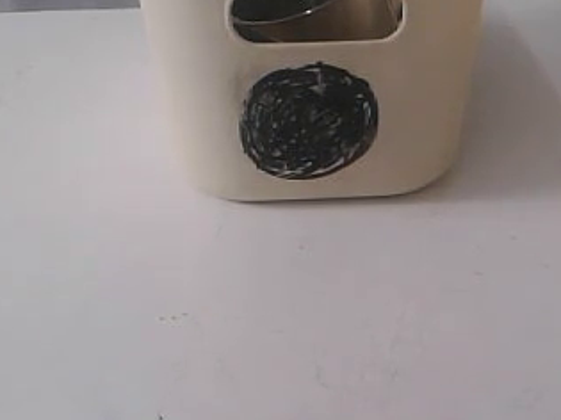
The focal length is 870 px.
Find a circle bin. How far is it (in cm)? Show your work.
Pixel: (339, 111)
Edge pixels: (148, 36), (478, 36)
Apparent size = 478 - 148 = 330 px
Actual size: about 15.5 cm
Distance = focal length * actual size / apparent size = 870 * 15.5 / 330 = 40.9 cm
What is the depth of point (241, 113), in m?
0.41
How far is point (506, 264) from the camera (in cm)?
41.8
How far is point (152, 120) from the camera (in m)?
0.54
